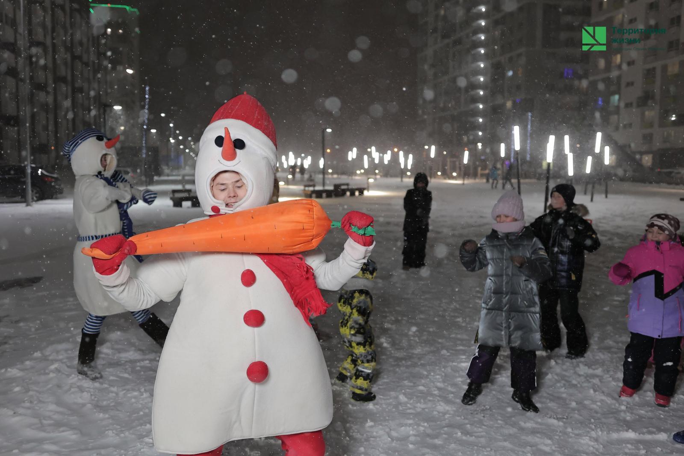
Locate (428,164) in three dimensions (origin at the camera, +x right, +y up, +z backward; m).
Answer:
(11.65, 8.51, -70.12)

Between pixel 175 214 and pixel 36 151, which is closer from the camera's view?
pixel 175 214

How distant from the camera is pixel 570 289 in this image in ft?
16.5

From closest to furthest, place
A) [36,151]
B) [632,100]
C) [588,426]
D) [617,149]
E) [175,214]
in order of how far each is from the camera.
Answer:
[588,426], [175,214], [36,151], [617,149], [632,100]

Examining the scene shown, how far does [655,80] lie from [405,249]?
56.0 meters

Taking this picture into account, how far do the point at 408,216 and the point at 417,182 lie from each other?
1.97 feet

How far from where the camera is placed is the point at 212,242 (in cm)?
224

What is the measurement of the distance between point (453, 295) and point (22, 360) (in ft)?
17.4

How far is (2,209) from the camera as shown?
18812mm

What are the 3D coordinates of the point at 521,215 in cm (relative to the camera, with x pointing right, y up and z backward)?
(142, 10, -411)

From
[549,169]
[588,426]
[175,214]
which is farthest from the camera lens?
[175,214]

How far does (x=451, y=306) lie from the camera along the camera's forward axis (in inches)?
274

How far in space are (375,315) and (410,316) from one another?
0.42 meters

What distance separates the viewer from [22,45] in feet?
63.0

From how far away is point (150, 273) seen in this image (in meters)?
2.41

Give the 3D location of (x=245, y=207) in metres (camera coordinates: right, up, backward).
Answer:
(-0.45, 0.10, -2.41)

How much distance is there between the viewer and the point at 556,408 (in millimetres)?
4109

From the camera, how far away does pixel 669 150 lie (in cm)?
4791

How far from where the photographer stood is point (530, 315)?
4.03 meters

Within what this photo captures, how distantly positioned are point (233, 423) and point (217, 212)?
93 centimetres

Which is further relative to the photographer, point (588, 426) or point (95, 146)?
point (95, 146)

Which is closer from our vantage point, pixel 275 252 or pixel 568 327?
pixel 275 252

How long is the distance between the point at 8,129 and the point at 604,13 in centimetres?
6381
